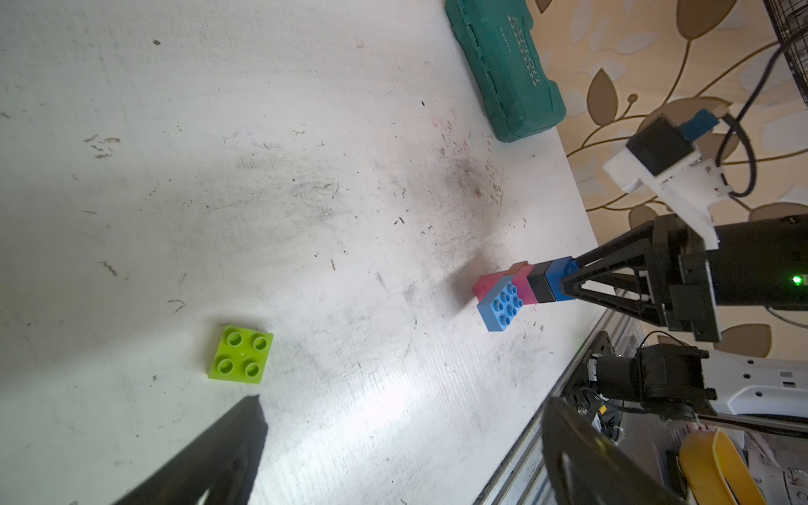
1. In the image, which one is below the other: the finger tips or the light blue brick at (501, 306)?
In the image, the finger tips are below the light blue brick at (501, 306).
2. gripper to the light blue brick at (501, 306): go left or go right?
Hmm, right.
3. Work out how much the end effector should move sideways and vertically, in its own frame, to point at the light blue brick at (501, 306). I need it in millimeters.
The alignment correction needed for the light blue brick at (501, 306) in the tool frame is 107mm to the right and 98mm down.
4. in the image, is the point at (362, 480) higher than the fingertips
No.
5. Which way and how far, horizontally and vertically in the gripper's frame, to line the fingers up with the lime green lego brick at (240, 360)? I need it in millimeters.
To center the lime green lego brick at (240, 360) on the tool axis, the gripper moves 108mm to the left and 57mm down.
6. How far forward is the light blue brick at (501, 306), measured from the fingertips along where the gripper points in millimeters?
Roughly 185mm ahead of the tips.
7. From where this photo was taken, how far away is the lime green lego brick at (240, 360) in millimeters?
I'd say 187mm.
